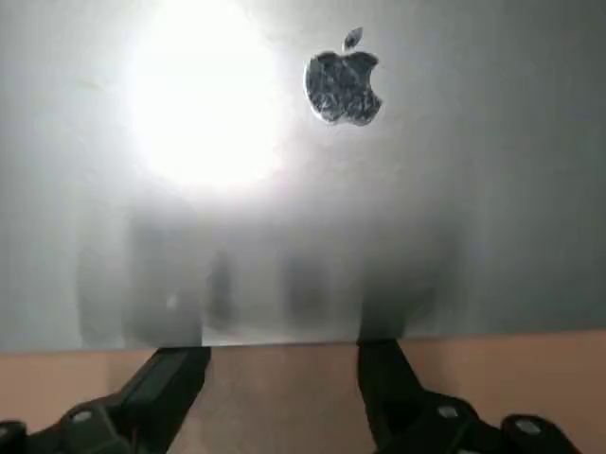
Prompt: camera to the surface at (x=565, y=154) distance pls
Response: 13 centimetres

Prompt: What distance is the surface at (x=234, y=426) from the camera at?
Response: 15 centimetres

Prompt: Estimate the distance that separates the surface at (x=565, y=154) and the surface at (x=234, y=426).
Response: 17 centimetres

